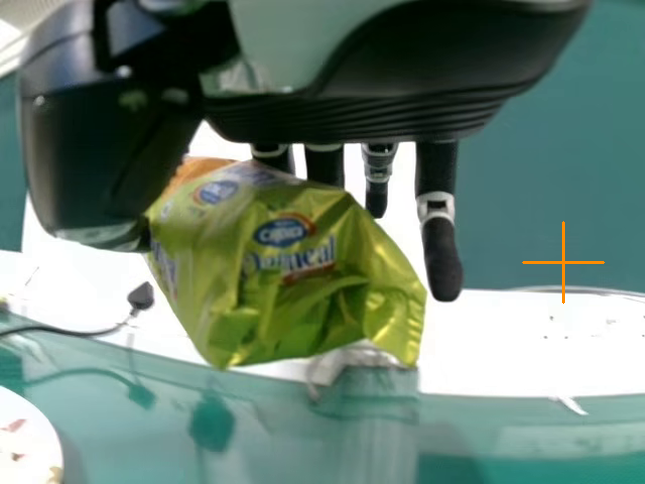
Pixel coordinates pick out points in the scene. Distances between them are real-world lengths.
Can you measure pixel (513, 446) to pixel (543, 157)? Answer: 13.5 inches
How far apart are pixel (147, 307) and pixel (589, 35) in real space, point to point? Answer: 27.1 inches
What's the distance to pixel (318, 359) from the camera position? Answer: 14.5 inches
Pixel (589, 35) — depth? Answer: 16.5 inches
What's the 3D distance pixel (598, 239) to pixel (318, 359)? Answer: 14.2 inches
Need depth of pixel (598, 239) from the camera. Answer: 16.1 inches
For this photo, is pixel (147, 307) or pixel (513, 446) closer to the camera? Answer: Pixel (513, 446)
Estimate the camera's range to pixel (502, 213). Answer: 17.2 inches
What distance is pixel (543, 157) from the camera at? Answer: 16.8 inches
